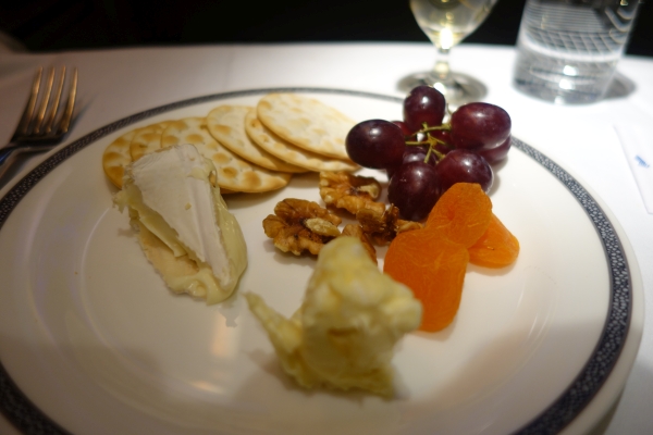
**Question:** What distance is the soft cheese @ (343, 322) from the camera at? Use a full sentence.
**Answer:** In this image, the depth of the soft cheese @ (343, 322) is roughly 151 mm.

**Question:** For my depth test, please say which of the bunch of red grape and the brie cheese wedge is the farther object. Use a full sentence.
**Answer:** Looking at the bunch of red grape and the brie cheese wedge, the one further back is the bunch of red grape.

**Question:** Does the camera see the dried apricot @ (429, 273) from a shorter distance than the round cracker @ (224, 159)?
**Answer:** Yes

